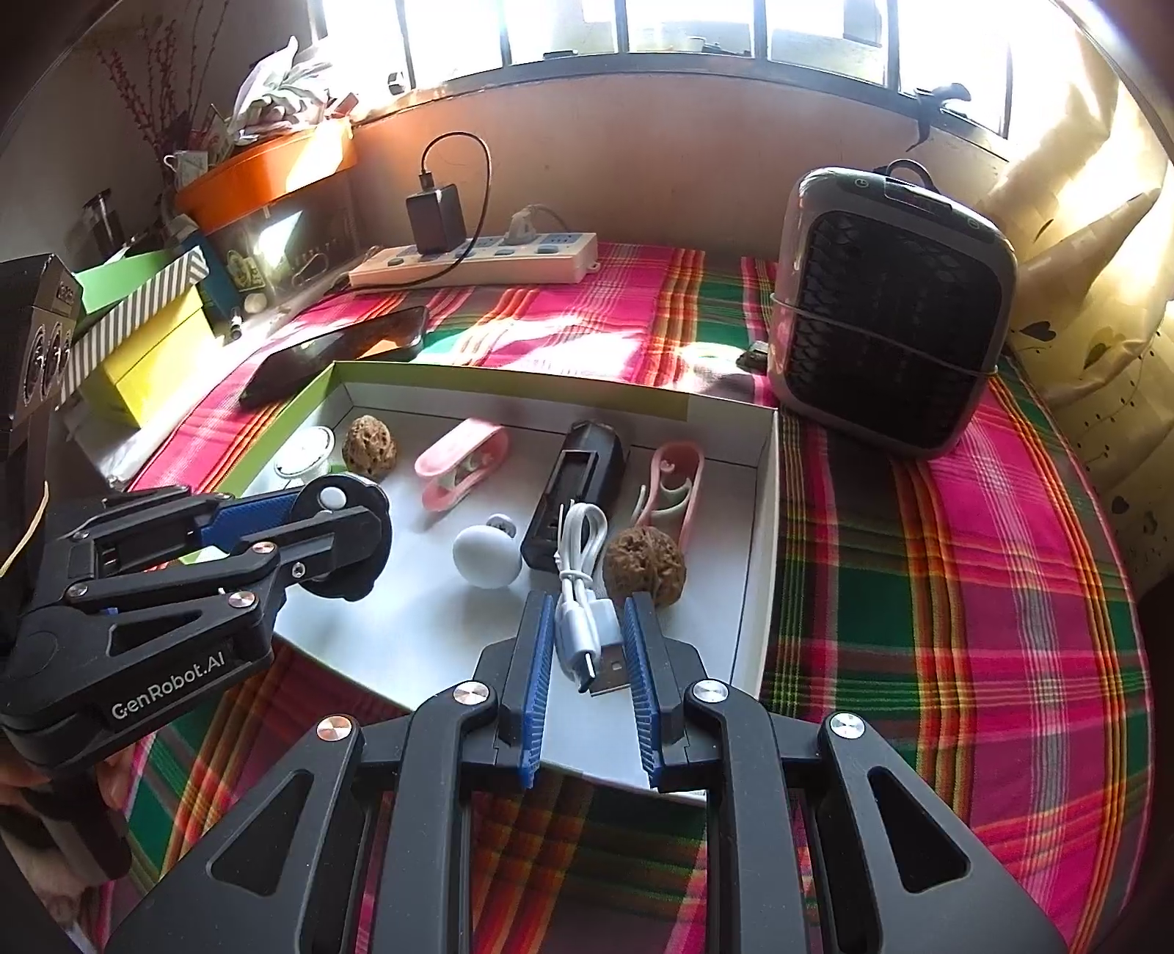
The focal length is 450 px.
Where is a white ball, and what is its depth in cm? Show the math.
Position in the image: (486, 555)
Edge pixels: (476, 525), (503, 587)
Apparent size = sqrt((503 - 476)^2 + (587 - 525)^2) = 68 px
Real size ≈ 2.5 cm
Depth = focal length * real size / apparent size = 450 * 2.5 / 68 = 16.5 cm
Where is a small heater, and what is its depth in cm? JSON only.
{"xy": [894, 286], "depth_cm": 14.1}
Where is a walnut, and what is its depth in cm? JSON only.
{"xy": [368, 448], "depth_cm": 19.2}
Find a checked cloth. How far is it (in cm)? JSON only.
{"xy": [955, 601], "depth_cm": 14.2}
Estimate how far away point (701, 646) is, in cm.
14.5
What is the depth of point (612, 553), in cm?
14.6
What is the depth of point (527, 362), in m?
0.267
